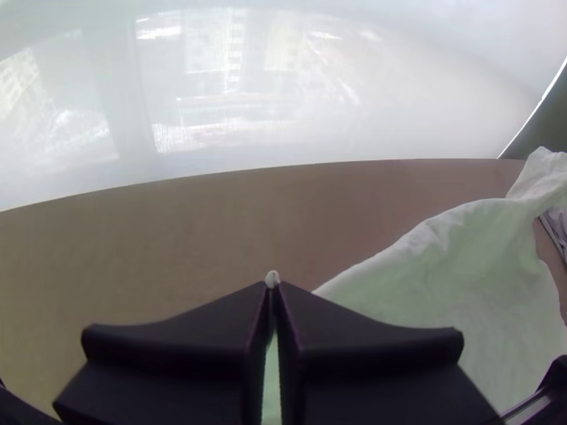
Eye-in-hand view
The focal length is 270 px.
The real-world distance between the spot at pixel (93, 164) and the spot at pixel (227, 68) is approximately 339 millimeters.
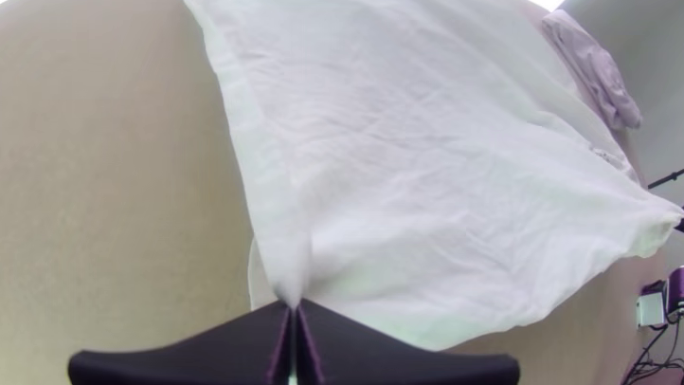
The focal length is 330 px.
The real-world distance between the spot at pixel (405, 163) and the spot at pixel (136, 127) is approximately 205 millimeters.
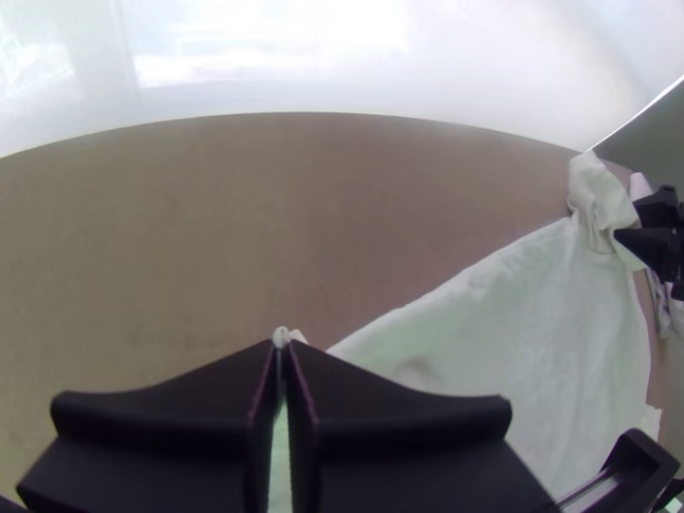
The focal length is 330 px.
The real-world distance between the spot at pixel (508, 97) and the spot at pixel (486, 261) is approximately 461 millimeters.
